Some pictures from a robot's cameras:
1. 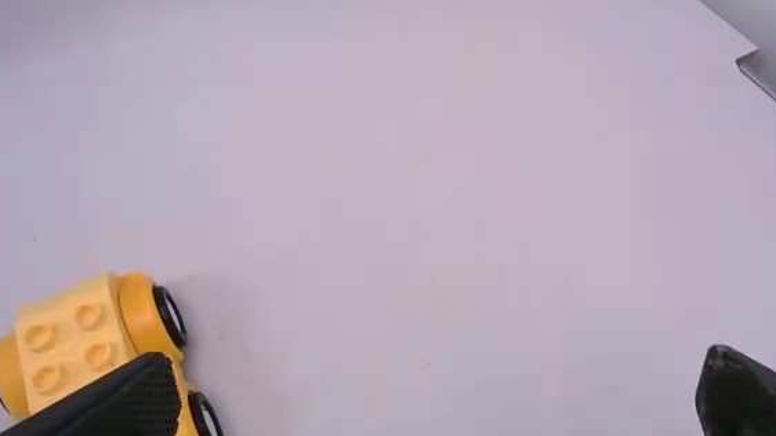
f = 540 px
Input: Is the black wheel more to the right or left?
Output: left
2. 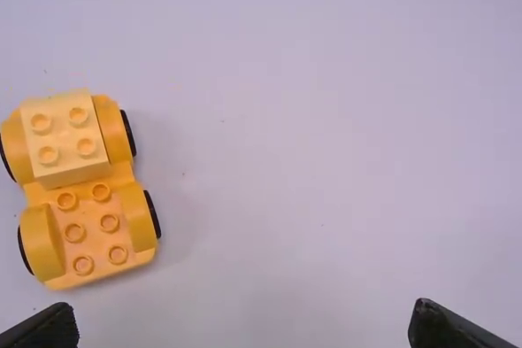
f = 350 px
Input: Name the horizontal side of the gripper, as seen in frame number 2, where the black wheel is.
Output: left
